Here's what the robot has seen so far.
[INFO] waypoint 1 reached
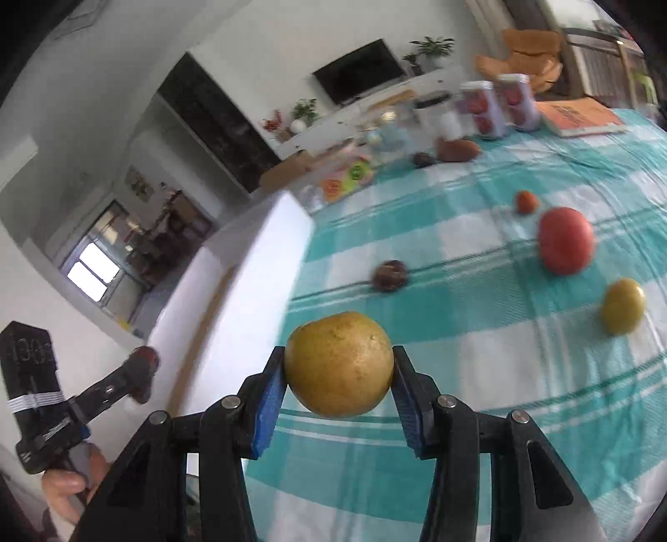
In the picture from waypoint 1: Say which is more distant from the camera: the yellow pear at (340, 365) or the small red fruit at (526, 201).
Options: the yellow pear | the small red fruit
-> the small red fruit
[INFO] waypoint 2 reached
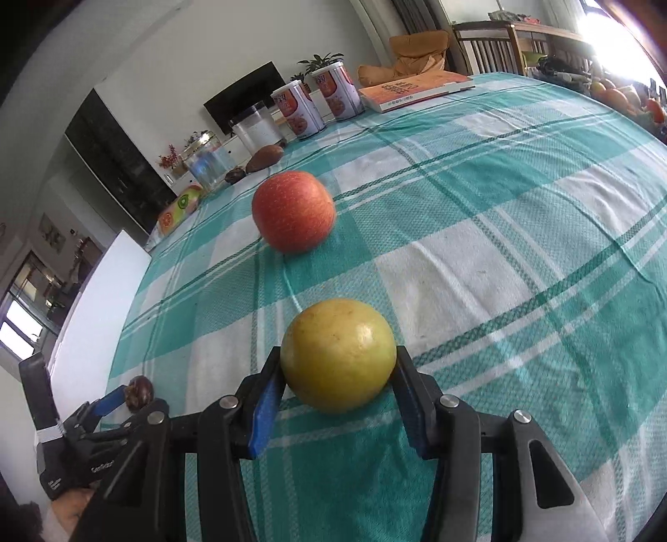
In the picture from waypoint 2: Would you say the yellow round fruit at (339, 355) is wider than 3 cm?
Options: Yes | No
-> Yes
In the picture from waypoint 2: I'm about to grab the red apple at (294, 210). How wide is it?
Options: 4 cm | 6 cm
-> 6 cm
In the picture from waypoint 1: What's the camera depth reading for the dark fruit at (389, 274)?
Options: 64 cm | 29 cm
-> 29 cm
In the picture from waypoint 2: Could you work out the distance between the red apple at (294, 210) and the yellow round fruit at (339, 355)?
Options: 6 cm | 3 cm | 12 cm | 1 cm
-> 12 cm
